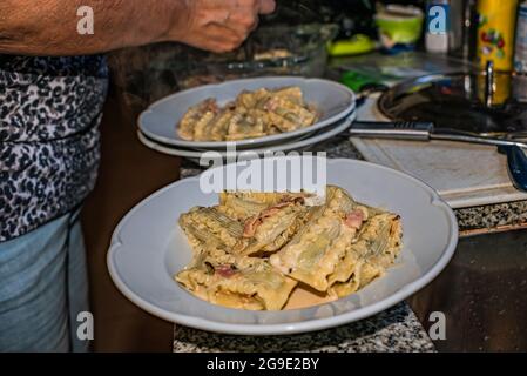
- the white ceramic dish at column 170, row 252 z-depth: 86.8 centimetres
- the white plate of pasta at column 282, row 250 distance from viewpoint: 80.9 centimetres
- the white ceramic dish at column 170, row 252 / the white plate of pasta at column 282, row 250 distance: 10.9 centimetres
